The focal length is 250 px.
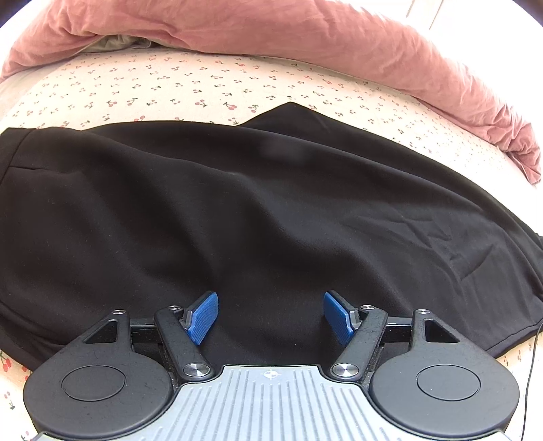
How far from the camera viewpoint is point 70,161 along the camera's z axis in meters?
0.144

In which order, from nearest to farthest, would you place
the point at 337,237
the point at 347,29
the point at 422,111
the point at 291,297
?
the point at 291,297, the point at 337,237, the point at 347,29, the point at 422,111

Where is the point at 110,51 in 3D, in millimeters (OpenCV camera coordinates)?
(-324, -368, 326)

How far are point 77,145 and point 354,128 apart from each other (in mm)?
276

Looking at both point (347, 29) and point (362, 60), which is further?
point (362, 60)

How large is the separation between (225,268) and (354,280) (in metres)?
0.089

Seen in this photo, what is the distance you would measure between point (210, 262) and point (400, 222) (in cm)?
17.5

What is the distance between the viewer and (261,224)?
0.167 meters

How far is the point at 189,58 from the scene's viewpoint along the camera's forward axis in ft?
1.091

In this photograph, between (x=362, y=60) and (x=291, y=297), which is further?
(x=362, y=60)

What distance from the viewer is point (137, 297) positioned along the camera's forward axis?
121mm

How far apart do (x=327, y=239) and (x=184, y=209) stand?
100mm

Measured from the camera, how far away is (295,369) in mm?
61

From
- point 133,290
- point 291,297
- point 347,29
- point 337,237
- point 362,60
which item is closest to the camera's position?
point 133,290

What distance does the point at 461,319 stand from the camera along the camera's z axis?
17.6 centimetres

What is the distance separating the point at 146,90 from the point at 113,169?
187 millimetres

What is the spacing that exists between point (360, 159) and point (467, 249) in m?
0.168

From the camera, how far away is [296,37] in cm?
32.3

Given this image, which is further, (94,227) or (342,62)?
(342,62)

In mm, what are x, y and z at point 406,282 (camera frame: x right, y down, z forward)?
(108, 38, 182)

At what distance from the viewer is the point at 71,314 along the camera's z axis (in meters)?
0.100

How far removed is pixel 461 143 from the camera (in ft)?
1.427

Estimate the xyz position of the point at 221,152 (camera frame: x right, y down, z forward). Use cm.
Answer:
(-4.1, -6.8, 19.6)
